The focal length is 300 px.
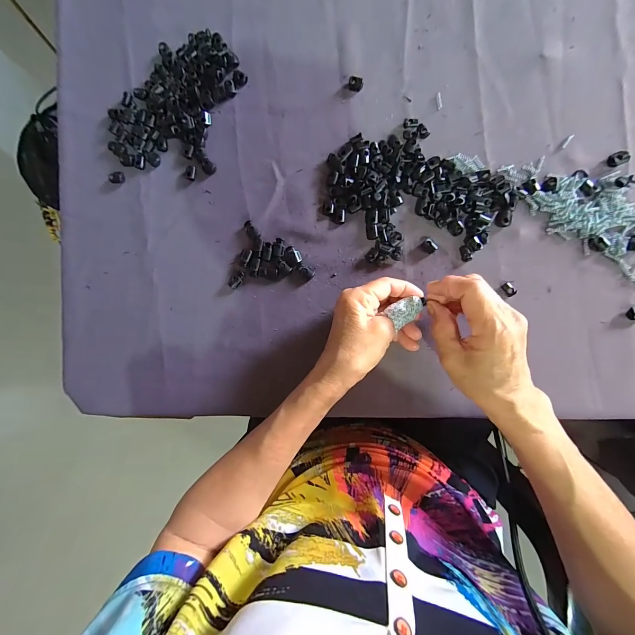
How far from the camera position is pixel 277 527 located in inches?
10.82

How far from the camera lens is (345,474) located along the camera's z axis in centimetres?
30.0

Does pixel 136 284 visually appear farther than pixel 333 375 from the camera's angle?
Yes

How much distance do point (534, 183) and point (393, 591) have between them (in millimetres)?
367

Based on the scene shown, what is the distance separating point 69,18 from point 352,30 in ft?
1.132

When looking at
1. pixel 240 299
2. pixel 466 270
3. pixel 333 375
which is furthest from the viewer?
pixel 240 299

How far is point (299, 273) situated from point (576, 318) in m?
0.282

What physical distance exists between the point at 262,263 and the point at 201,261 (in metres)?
0.076

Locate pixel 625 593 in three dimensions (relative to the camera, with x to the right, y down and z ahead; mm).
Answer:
(222, 199, 214)

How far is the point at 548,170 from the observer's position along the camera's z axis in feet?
0.969

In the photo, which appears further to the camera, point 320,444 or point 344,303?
point 320,444

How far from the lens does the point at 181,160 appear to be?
34.0 cm

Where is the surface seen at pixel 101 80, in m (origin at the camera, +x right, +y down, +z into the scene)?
(-0.263, -0.288, 0.360)

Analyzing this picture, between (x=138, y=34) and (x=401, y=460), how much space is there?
584 mm

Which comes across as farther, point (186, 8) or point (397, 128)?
point (186, 8)

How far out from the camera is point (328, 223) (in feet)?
1.043

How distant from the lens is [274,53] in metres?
0.327

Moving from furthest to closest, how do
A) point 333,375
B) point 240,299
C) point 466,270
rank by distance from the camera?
1. point 240,299
2. point 466,270
3. point 333,375

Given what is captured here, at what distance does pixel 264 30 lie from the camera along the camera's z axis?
32.9cm

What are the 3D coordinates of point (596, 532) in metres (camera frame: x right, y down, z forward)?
(0.211, 0.162, 0.223)

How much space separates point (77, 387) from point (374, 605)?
0.382 m

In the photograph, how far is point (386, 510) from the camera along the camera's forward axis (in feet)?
0.855

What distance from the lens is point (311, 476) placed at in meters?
0.310
